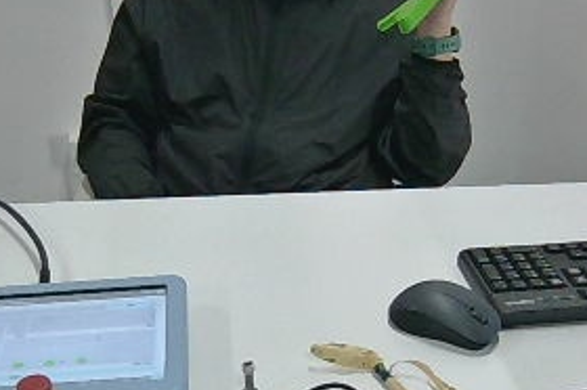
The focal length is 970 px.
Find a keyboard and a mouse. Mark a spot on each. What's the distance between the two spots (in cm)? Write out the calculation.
Keyboard: at (573, 279), depth ~ 97.4 cm
Mouse: at (439, 309), depth ~ 91.5 cm
Offset in the image plane ~ 15.0 cm
Depth offset = 97.4 - 91.5 = 5.9 cm
Straight-line distance = sqrt(offset in the image plane**2 + depth offset**2) = sqrt(15.0**2 + 5.9**2) = 16.1 cm
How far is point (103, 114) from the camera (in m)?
1.58
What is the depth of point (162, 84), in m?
1.51
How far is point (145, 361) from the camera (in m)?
0.85
